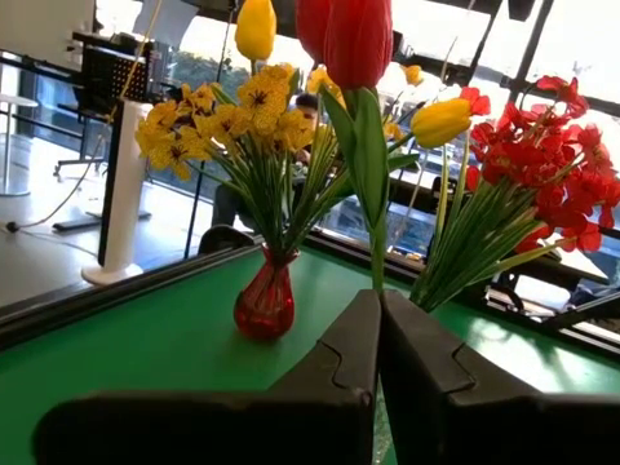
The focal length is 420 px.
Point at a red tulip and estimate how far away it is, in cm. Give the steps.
Position in the image: (359, 23)
Edge pixels: (324, 45), (392, 45)
Apparent size = 392 − 324 = 68 px
Physical size ≈ 3.0 cm
Depth = focal length × physical size / apparent size = 420 × 3.0 / 68 = 18.5 cm
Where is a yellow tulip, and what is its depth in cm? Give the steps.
Position in the image: (253, 40)
Edge pixels: (237, 30), (275, 30)
Apparent size = 275 − 237 = 38 px
Physical size ≈ 3.1 cm
Depth = focal length × physical size / apparent size = 420 × 3.1 / 38 = 34.3 cm
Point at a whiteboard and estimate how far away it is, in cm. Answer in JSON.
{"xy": [30, 26], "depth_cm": 307.2}
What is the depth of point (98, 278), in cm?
209.5
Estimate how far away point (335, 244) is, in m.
0.832
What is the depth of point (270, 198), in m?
0.375
